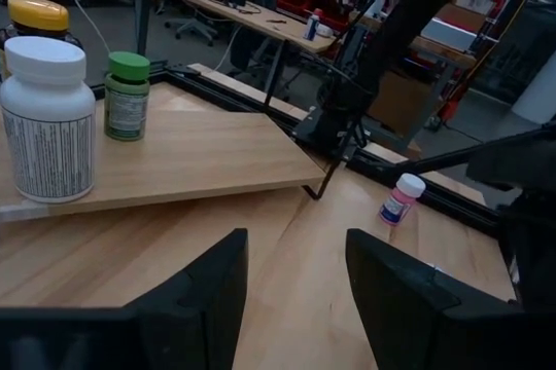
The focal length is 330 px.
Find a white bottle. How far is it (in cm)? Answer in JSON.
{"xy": [47, 98], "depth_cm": 24.6}
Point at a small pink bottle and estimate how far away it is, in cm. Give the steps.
Position in the image: (407, 191)
Edge pixels: (386, 222), (416, 177)
Size in the image = √((416 − 386)² + (222 − 177)²) = 54 px
Actual size ≈ 8.3 cm
Depth = focal length × actual size ÷ size in the image = 330 × 8.3 ÷ 54 = 50.7 cm
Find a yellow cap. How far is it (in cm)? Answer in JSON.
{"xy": [40, 14], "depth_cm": 29.4}
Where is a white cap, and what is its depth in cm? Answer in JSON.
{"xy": [45, 61], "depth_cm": 23.3}
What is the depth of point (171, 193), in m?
0.359
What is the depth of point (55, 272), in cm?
29.5
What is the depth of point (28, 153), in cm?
26.5
